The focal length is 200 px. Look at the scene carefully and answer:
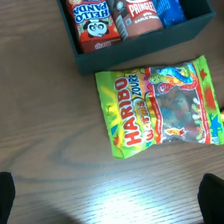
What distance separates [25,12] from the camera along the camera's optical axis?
0.353 m

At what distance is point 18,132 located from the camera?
1.071 feet

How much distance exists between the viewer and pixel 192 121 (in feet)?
0.995

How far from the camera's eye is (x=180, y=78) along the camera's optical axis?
1.041ft

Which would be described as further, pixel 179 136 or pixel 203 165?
pixel 203 165

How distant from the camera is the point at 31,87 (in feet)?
1.103

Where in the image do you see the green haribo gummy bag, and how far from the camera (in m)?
(162, 106), 0.303 m

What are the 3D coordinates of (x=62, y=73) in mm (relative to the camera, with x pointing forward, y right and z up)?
(341, -84, 66)

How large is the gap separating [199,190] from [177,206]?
0.837 ft

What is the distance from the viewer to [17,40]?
346 mm

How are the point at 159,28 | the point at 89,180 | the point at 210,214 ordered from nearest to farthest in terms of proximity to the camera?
1. the point at 210,214
2. the point at 159,28
3. the point at 89,180

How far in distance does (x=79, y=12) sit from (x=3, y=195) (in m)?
0.283

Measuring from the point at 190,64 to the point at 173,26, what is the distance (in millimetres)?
77

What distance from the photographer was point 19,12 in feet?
1.156

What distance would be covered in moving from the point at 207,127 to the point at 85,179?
20.4 cm

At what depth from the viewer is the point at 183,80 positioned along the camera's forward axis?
12.51 inches

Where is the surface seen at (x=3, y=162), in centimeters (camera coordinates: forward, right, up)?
(32.0, -17.5, -8.1)

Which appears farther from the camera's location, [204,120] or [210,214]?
[204,120]
